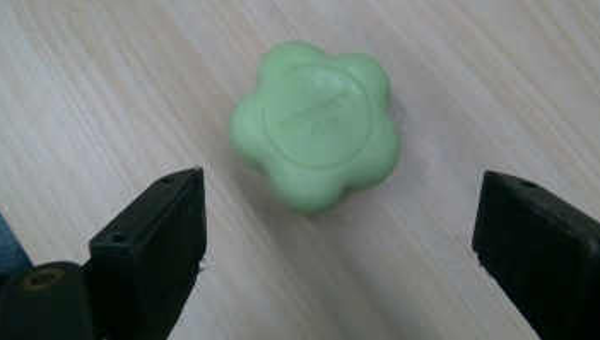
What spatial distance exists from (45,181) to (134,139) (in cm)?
4.1

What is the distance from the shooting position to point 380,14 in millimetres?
174

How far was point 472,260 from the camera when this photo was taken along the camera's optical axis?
164 millimetres

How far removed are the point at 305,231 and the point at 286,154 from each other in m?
0.046

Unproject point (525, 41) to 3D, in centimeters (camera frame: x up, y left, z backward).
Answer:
(6.2, -10.9, -17.6)

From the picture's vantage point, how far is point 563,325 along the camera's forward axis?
6.8cm

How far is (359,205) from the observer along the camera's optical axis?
164 mm

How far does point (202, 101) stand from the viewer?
0.167 m

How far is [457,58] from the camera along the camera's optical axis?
174 mm

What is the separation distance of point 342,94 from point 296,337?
0.102 meters

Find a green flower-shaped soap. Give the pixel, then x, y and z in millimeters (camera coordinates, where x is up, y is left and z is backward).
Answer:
[315,132], at (13, -5, -131)

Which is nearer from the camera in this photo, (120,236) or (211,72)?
(120,236)

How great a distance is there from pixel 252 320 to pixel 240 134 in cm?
7.9

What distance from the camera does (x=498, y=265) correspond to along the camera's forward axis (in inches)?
3.48

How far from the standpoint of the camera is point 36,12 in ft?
0.552

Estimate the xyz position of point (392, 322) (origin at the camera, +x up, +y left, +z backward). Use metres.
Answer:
(-0.065, -0.039, -0.159)

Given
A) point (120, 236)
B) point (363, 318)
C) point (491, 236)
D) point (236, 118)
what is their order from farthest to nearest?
point (363, 318) → point (236, 118) → point (491, 236) → point (120, 236)
